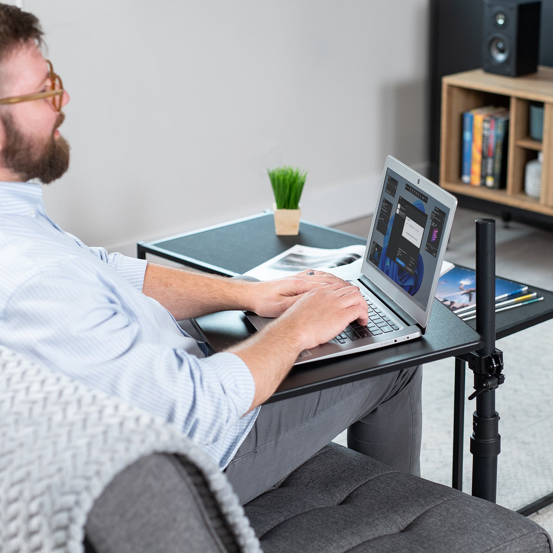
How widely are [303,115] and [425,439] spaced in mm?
2049

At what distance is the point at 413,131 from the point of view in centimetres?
462

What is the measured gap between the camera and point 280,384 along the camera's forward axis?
1.42 metres

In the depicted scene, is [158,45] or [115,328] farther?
[158,45]

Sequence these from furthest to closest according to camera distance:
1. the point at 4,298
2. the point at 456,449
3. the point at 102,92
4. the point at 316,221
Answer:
1. the point at 316,221
2. the point at 102,92
3. the point at 456,449
4. the point at 4,298

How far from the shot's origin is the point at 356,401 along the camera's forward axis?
1.71m

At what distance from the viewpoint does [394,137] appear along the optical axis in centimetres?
455

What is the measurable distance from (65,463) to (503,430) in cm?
180

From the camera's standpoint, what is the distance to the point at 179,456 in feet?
3.41

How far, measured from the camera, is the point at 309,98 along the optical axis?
4165 millimetres

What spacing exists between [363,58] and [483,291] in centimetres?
290

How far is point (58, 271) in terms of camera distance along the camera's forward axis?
4.14ft

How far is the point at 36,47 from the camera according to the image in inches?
54.5

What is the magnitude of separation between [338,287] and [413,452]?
0.48 m

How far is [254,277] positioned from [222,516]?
96cm

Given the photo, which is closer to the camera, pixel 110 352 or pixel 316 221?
pixel 110 352

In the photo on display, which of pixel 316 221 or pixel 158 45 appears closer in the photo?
pixel 158 45

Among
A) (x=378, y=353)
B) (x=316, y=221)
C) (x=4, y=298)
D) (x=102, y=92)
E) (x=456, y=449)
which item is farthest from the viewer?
(x=316, y=221)

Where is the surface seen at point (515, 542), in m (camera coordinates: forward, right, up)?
(1.40, 0.36, -0.40)

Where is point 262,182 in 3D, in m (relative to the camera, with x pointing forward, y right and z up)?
(4.15, -0.06, 0.42)

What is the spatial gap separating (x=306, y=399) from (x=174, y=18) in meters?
2.44

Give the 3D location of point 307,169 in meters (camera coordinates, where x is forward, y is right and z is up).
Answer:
(4.24, 0.14, 0.49)

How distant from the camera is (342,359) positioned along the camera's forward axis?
1.50 metres
